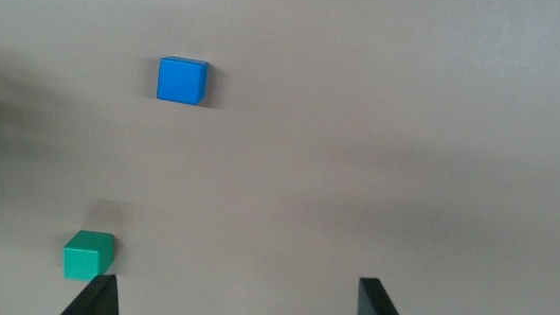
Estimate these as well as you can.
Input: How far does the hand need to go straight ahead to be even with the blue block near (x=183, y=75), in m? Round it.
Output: Close to 0.33 metres.
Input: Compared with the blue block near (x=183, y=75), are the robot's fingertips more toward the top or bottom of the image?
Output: The robot's fingertips are closer to the bottom edge than the blue block near (x=183, y=75).
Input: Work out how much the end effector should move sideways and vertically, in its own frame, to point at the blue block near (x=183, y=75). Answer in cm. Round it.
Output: Move the gripper 9 centimetres left and 10 centimetres up.
